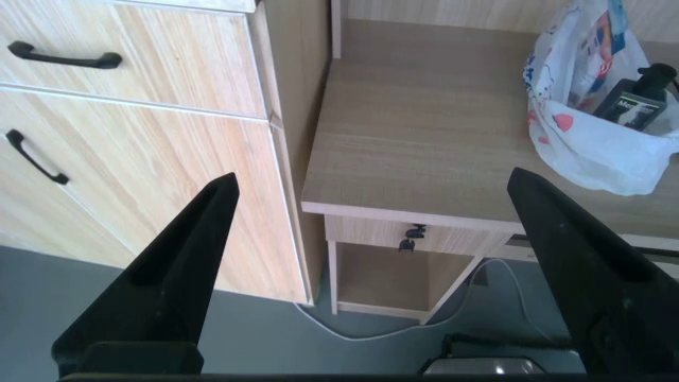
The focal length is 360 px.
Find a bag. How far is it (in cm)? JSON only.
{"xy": [611, 158], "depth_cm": 44.6}
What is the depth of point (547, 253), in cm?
10.7
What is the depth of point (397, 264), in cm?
103.1
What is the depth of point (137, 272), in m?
0.084
